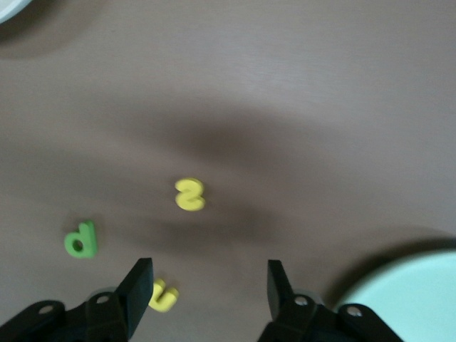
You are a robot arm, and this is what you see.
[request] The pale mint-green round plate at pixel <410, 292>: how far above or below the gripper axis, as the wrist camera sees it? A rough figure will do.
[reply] 4 cm down
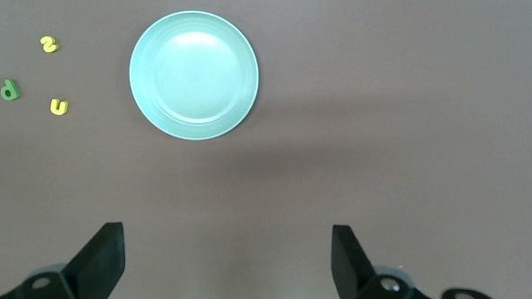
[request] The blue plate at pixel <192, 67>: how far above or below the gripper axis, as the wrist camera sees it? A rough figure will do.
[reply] 7 cm up
